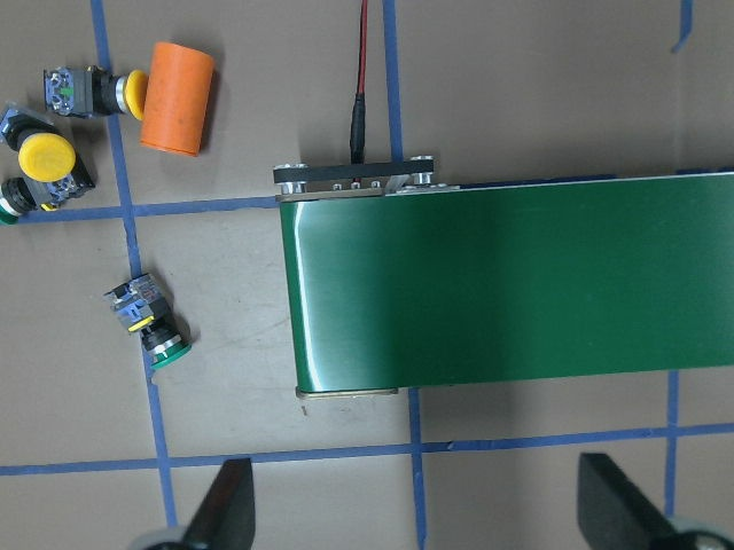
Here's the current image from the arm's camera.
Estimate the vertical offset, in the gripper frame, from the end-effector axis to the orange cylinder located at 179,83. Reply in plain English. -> The TCP, moving up or down in the gripper frame to center on the orange cylinder located at 179,83, needs to go 17.8 centimeters up.
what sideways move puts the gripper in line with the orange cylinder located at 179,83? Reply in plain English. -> Compared with the fingertips, the orange cylinder located at 179,83 sits off to the side by 16.2 centimeters left.
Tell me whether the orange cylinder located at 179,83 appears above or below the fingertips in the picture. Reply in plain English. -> In the picture, the orange cylinder located at 179,83 is above the fingertips.
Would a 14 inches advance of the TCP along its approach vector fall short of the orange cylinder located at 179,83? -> No.
